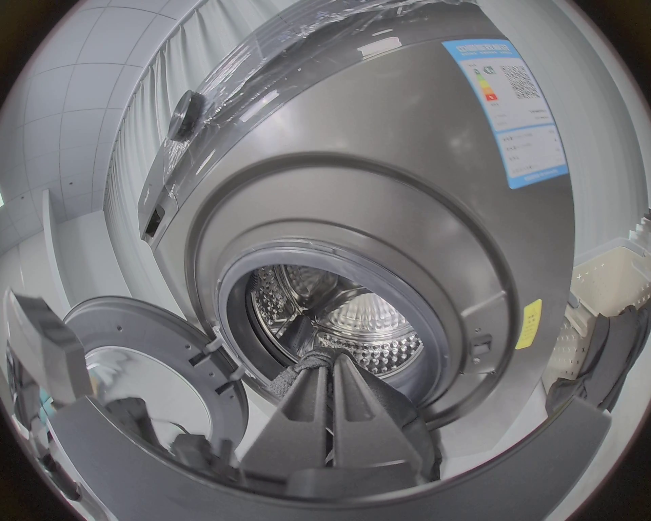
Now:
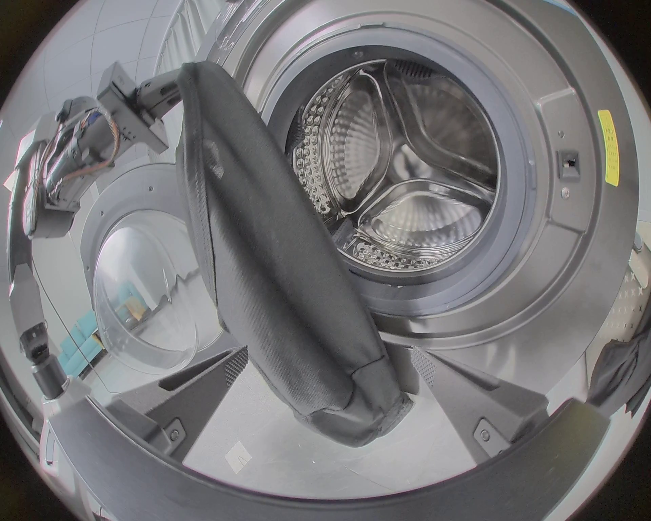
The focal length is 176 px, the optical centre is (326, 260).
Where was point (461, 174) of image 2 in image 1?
hidden
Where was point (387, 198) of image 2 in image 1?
[339, 297]
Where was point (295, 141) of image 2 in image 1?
[255, 285]
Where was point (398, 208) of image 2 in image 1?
[350, 305]
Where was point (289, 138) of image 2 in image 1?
[249, 283]
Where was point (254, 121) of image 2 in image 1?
moved
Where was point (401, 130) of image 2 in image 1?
hidden
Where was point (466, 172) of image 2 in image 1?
hidden
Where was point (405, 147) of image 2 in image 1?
hidden
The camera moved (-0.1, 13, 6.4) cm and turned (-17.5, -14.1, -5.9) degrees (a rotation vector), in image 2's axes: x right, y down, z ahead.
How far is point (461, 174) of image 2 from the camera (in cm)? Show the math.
Same point in image 1: hidden, so can't triangulate
Estimated depth ≈ 30.1 cm
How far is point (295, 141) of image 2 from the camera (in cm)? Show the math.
Same point in image 1: (255, 285)
Lens distortion: too large to triangulate
Estimated depth ≈ 24.2 cm
